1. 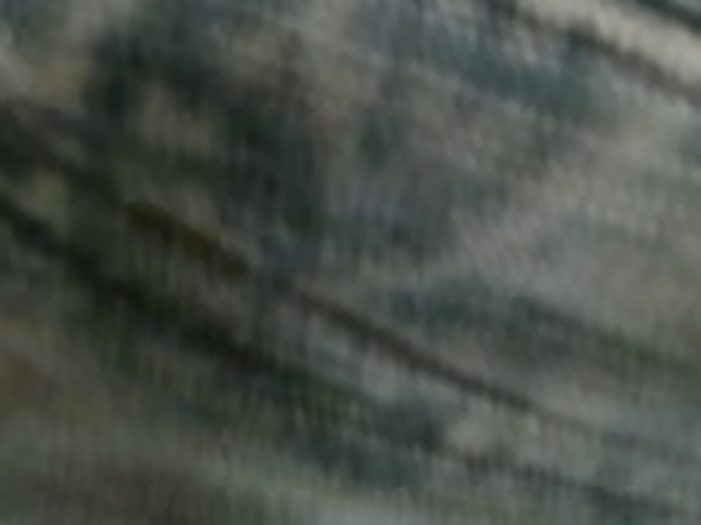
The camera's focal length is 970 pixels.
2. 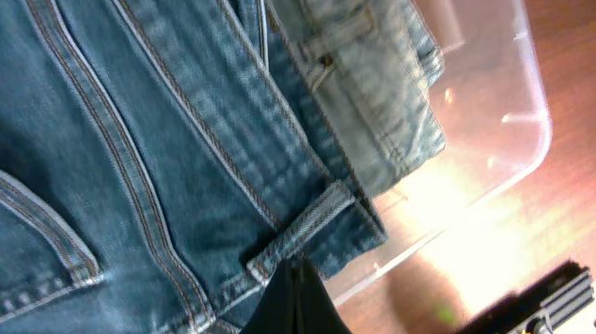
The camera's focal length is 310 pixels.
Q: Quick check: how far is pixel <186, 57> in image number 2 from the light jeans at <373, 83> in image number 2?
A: ~4.8 inches.
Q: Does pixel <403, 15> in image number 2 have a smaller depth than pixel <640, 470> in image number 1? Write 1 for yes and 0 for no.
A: 0
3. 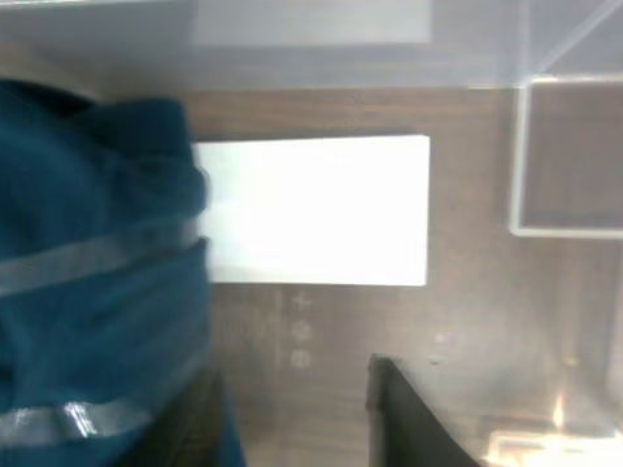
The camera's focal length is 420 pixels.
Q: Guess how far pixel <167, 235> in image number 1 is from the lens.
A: ~3.5 inches.
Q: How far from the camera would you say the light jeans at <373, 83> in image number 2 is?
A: ~7.9 inches.
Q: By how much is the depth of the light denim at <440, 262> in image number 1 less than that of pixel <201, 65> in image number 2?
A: 1.6 inches.
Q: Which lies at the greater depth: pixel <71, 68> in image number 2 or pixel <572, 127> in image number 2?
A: Pixel <572, 127> in image number 2.
